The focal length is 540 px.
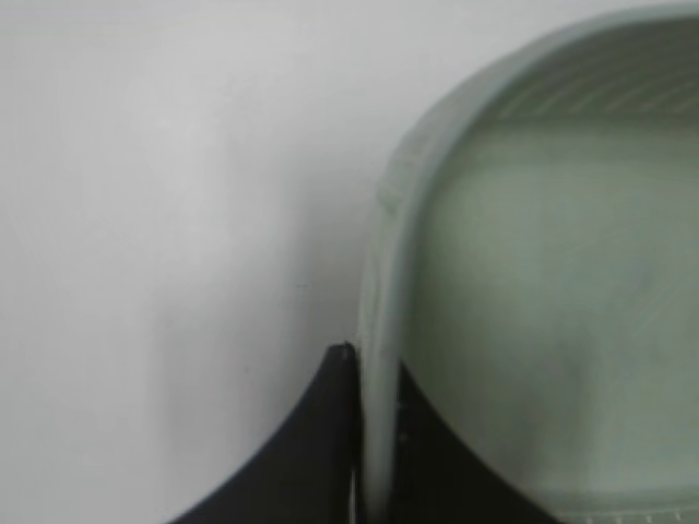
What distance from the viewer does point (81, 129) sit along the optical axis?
7.12 inches

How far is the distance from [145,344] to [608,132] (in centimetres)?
17.1

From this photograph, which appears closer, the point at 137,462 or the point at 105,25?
the point at 105,25

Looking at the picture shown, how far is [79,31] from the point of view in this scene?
0.177 m

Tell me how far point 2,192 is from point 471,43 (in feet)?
0.552

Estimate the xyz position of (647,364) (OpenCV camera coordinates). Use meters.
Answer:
(0.099, 0.040, 0.181)

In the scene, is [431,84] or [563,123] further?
[431,84]

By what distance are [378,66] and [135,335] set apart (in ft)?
0.421

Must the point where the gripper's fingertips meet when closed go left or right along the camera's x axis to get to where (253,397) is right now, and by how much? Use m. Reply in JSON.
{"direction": "left", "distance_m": 0.038}

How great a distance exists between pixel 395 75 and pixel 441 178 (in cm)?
4.8

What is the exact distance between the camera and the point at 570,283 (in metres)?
0.175

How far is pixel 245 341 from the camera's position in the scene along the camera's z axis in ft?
0.646

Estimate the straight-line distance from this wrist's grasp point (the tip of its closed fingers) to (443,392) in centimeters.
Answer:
6.4

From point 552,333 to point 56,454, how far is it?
0.178 m

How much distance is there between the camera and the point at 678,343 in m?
0.180

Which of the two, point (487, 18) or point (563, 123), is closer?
point (563, 123)

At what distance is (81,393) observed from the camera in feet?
0.630

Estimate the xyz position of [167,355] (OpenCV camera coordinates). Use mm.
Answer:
(-65, 40, 194)

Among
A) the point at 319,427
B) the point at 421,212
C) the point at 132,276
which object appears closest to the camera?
the point at 319,427

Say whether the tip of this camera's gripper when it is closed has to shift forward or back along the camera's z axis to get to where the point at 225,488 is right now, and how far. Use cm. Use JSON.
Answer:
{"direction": "back", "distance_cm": 5.1}

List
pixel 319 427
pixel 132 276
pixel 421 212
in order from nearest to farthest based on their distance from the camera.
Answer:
pixel 319 427 < pixel 421 212 < pixel 132 276

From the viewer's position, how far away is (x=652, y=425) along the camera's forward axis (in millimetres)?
185

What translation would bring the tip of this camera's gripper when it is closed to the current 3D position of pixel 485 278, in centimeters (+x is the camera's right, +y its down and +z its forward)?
(4.1, -2.4, 5.2)

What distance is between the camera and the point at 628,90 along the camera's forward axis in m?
0.169

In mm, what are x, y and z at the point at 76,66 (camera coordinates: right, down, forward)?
(-90, -59, 178)

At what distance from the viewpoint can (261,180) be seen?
19.0cm

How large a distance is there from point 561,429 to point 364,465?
0.357 ft
